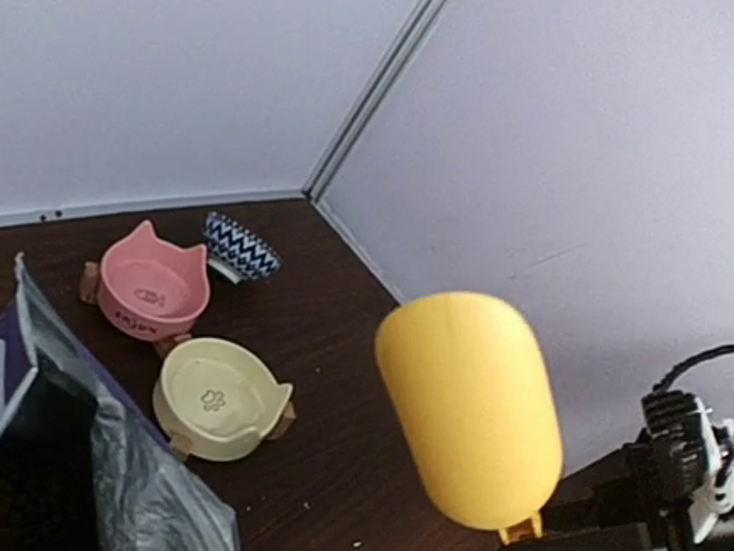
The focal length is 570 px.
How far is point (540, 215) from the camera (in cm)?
79.7
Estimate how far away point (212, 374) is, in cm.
58.9
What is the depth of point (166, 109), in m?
0.70
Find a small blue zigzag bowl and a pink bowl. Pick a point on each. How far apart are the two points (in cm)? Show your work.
Small blue zigzag bowl: at (241, 245), depth ≈ 68.1 cm
Pink bowl: at (153, 281), depth ≈ 64.5 cm
Gap in the image plane ≈ 10.8 cm
Depth gap = 68.1 - 64.5 = 3.6 cm
Straight-line distance = sqrt(gap in the image plane^2 + depth gap^2) = sqrt(10.8^2 + 3.6^2) = 11.4 cm
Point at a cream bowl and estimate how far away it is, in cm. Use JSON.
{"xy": [217, 394], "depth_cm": 57.7}
